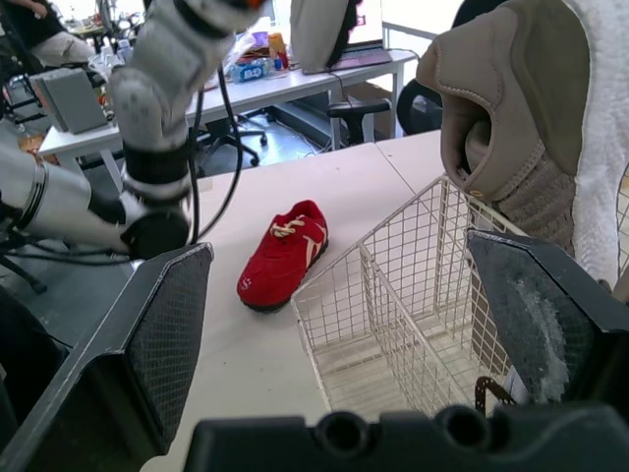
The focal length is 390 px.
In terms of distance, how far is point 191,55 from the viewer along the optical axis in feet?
1.02

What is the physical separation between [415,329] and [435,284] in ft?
0.62

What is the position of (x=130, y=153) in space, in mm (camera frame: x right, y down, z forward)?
(-174, -76, 350)

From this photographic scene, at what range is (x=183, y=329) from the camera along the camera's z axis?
0.08m

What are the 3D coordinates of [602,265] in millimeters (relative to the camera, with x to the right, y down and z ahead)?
(175, 18, 234)

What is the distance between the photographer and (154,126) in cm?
33.2

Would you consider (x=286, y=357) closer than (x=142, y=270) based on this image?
No

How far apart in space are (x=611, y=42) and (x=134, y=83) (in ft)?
1.04

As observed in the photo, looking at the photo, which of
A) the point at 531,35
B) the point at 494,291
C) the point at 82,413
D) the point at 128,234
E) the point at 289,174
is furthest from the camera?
the point at 289,174

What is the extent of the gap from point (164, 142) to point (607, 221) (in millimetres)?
344

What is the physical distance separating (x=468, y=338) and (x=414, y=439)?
0.38 meters

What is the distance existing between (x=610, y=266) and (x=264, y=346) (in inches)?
12.29

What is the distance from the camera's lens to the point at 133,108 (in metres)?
0.32

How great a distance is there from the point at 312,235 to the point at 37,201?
0.28 meters

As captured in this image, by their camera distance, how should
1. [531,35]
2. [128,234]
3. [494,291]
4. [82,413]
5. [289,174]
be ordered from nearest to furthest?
1. [82,413]
2. [494,291]
3. [531,35]
4. [128,234]
5. [289,174]

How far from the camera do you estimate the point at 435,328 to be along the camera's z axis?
40.4 centimetres

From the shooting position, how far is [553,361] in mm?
67

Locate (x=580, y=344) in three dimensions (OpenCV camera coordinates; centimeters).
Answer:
(4.2, 1.7, 6.1)

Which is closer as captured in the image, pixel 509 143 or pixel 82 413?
pixel 82 413

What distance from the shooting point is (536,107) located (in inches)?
7.48

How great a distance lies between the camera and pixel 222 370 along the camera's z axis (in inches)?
15.36

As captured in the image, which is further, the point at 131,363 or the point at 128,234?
the point at 128,234

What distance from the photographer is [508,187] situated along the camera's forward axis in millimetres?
212
